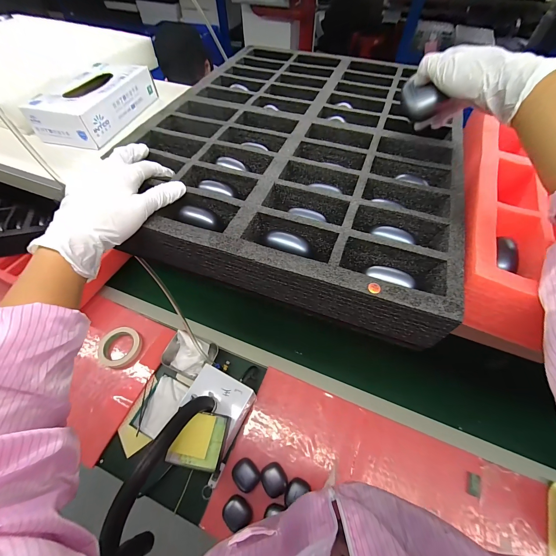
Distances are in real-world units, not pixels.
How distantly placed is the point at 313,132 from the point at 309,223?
19.6 centimetres

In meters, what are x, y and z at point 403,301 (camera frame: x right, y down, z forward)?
(0.104, 0.020, 0.216)

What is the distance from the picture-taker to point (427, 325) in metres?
0.227

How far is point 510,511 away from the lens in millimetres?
549

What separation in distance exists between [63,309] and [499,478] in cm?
86.8

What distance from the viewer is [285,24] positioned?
83.00 inches

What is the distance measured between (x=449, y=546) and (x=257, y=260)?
0.897 ft

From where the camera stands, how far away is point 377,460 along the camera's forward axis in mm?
591

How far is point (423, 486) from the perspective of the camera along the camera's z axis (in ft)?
1.832

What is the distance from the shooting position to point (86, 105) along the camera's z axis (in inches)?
18.14

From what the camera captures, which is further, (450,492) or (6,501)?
(450,492)

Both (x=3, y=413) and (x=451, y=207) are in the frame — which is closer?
(x=3, y=413)

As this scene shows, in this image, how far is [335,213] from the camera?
1.012 feet

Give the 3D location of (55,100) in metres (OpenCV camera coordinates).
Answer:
(-0.399, -0.319, 0.469)

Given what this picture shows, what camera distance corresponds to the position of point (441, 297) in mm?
216

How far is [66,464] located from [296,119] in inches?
19.18

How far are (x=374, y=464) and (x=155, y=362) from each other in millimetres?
617

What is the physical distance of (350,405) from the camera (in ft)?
2.120

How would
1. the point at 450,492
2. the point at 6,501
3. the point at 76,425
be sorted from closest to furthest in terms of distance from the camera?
the point at 6,501, the point at 450,492, the point at 76,425

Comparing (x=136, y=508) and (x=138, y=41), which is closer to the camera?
(x=136, y=508)

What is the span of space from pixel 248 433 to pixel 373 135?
66.4 cm

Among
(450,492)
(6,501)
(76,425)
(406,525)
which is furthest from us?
(76,425)

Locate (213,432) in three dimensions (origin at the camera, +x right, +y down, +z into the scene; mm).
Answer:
(-134, 321, 540)
